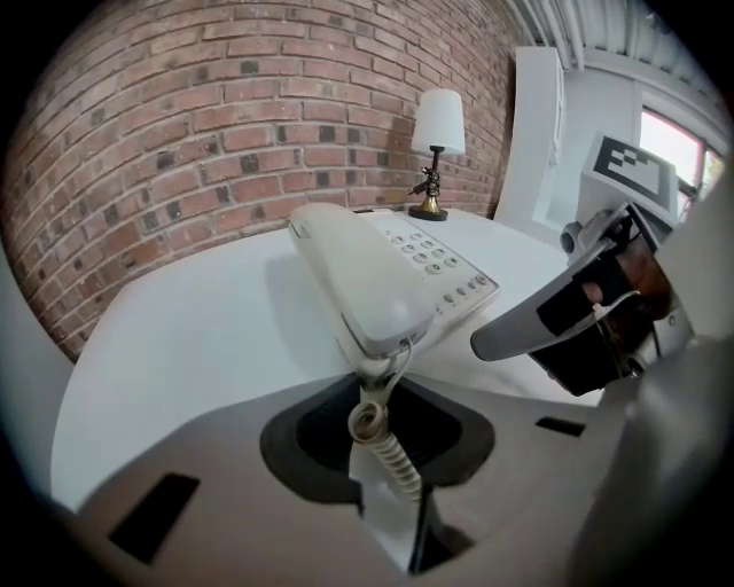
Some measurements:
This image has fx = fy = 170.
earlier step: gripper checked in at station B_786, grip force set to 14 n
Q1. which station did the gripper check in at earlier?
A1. the gripper checked in at station B_786.

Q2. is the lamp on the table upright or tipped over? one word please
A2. upright

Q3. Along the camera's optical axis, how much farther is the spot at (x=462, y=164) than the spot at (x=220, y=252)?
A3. It's 343 millimeters farther away.

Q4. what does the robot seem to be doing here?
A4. handling a telephone handset

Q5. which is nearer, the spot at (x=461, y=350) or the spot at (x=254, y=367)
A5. It looks like the spot at (x=254, y=367) is nearer.

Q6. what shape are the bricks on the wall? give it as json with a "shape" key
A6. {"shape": "rectangular"}

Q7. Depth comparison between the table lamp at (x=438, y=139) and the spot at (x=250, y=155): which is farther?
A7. the table lamp at (x=438, y=139)

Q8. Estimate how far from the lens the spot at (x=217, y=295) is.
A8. I'd estimate 191 millimeters.

